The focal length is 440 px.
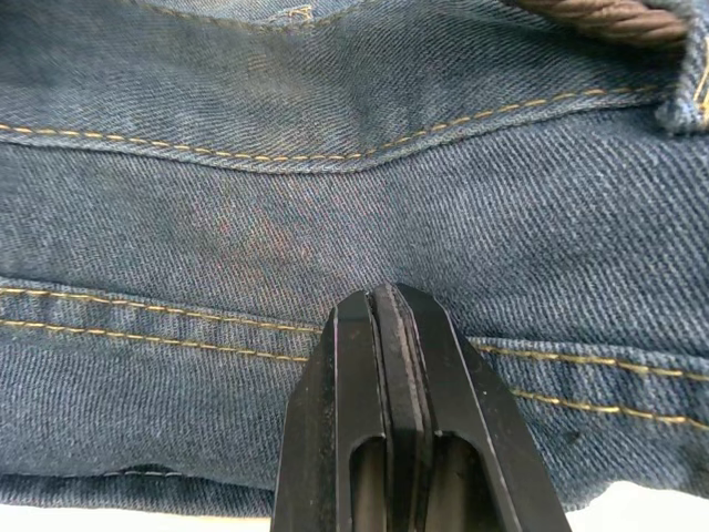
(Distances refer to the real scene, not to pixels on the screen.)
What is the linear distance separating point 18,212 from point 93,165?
0.066 feet

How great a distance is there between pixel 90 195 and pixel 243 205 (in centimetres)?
3.6

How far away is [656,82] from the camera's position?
7.2 centimetres

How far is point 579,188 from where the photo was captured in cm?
7.7

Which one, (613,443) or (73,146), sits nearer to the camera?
(613,443)

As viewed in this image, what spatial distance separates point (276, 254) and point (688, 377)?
0.267ft

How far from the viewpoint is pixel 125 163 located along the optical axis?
100 millimetres

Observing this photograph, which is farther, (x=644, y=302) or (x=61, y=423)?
(x=61, y=423)

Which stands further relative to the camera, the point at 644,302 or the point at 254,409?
the point at 254,409

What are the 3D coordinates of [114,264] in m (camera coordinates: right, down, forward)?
(-0.055, 0.001, 0.099)

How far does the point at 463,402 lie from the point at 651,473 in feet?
0.131

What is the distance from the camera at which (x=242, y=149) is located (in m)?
0.103

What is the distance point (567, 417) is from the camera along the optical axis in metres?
0.074

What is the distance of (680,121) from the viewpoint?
0.069m

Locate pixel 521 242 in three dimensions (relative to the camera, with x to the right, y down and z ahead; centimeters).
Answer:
(3.2, -0.3, 8.1)

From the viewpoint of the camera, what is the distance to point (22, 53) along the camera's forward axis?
106mm

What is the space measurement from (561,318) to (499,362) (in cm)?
1.4

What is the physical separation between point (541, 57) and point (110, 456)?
0.126 metres

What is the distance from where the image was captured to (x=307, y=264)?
0.101 meters

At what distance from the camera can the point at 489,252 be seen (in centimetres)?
8.4

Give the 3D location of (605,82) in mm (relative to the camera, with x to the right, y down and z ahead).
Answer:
(47, -32, 77)
